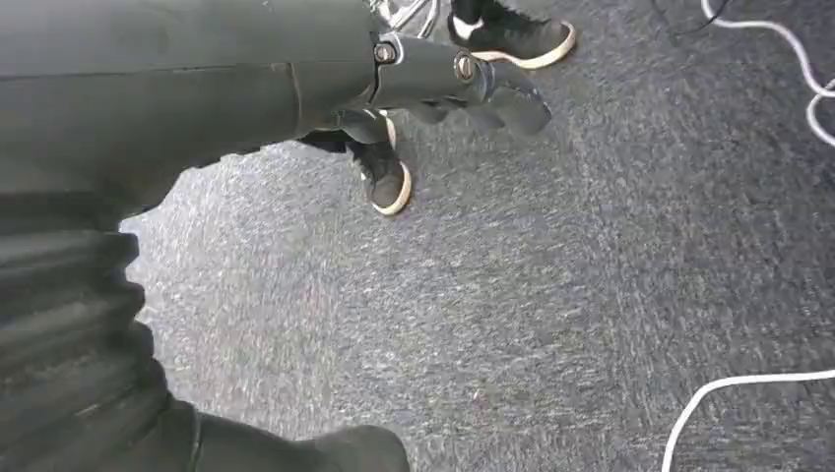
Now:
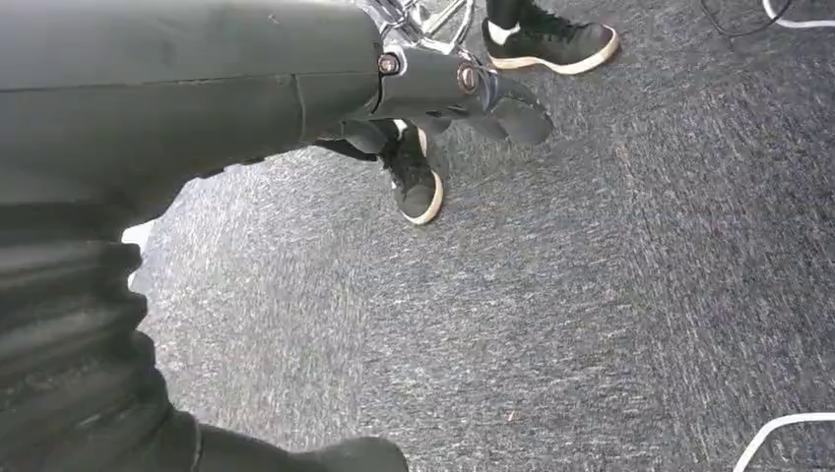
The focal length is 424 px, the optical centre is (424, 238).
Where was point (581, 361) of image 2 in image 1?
[540, 340]
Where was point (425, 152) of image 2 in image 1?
[394, 145]
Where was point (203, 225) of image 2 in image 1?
[173, 220]
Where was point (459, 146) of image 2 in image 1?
[427, 138]
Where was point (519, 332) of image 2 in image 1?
[483, 315]
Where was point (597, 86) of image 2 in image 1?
[556, 79]
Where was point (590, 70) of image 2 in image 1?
[550, 64]
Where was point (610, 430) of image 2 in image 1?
[566, 402]
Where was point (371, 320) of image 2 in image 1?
[343, 308]
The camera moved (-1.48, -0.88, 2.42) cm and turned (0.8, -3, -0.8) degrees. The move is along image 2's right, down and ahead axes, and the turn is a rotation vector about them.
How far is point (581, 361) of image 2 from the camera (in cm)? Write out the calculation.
Match in image 1: (540, 340)
Lens distortion: small
Without the rotation = (540, 340) rotated by (-0.8, 3, 0.8) degrees = (563, 350)
Parallax in x = 563 − 581 = -18 px
Pixels from centre = 563 − 424 = 139 px
Depth = (focal length × move right − pixels from centre × move ahead) ÷ parallax = (424 × (-1.48) − 139 × 2.42) ÷ (-18) = (-627.52 − 336.38) ÷ (-18) = -963.9 ÷ (-18) = 53.5 cm
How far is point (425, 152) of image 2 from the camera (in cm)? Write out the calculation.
Match in image 1: (394, 145)
Lens distortion: small
Without the rotation = (394, 145) rotated by (-0.8, 3, 0.8) degrees = (418, 151)
Parallax in x = 418 − 425 = -7 px, too small to triangulate
Estimated depth ≈ 83.7 cm
